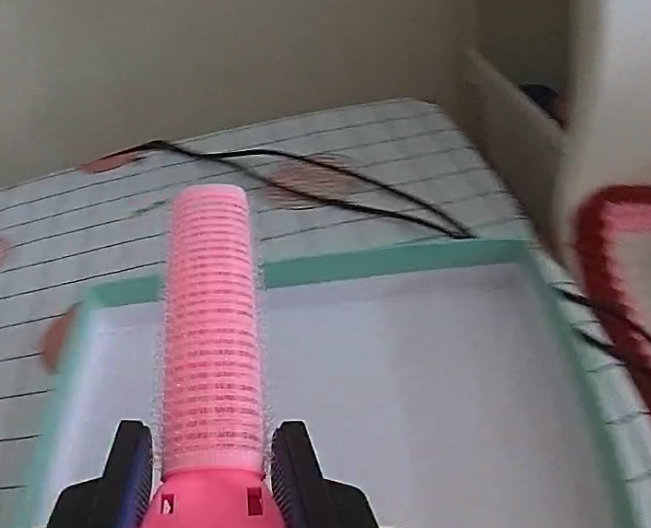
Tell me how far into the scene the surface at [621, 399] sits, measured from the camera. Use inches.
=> About 9.3 in.
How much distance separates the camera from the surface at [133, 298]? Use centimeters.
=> Approximately 28.5 cm.
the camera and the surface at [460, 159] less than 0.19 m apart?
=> no
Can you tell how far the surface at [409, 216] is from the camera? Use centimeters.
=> 34.1 cm, roughly.
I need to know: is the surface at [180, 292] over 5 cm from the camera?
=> yes
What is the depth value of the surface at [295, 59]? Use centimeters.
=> About 51.7 cm.
